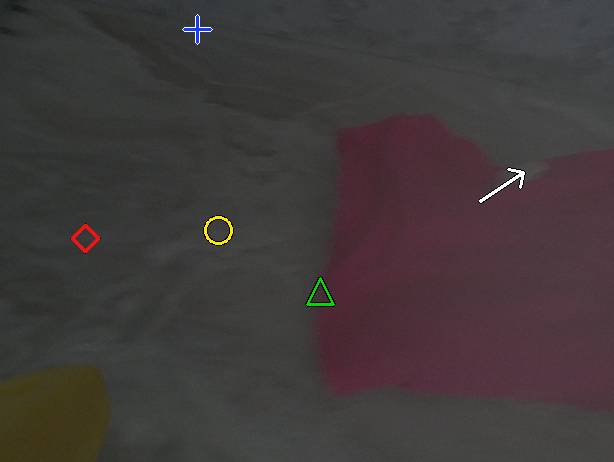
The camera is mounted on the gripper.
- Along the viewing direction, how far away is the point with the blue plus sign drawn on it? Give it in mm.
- 450 mm.
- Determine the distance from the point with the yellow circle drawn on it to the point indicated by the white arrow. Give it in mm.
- 211 mm.
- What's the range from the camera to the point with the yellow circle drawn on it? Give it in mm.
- 353 mm.
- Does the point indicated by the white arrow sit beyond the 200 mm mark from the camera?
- Yes.
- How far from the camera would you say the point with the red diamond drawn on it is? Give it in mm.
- 344 mm.
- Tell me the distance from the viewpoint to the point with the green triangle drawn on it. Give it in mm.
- 313 mm.
